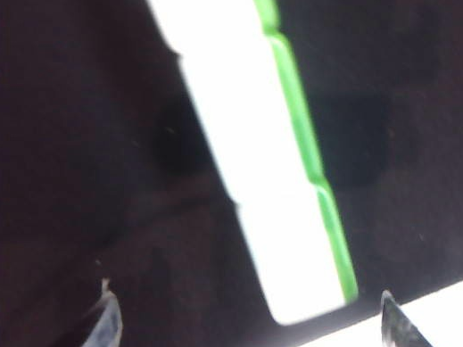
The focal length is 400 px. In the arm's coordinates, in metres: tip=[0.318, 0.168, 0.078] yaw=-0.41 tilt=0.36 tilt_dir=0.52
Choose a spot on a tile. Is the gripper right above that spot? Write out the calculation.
Tile: pixel (303, 285)
Going straight down, the gripper lands at: (234, 222)
Error right in the picture: about 0.012 m
Error up in the picture: about 0.005 m (measured in the arm's xy plane; from this camera angle, the point appears below the landing spot)
Picture right, in the arm's axes = (cos(yaw), sin(yaw)) = (cos(-0.41), sin(-0.41)) = (0.917, -0.399)
Picture up, in the arm's axes = (-sin(yaw), cos(yaw)) = (0.399, 0.917)
Move = error right * picture right + error up * picture up = 0.012 * (0.917, -0.399) + 0.005 * (0.399, 0.917) = (0.013, 0.000) m
Target = tip + move = (0.318, 0.168) + (0.013, 0.000) = (0.331, 0.168) m
Length of the move = sqrt(0.013^2 + 0.000^2) = 0.013 m
Lined up (within 0.02 m)? 0.013 < 0.02, so yes
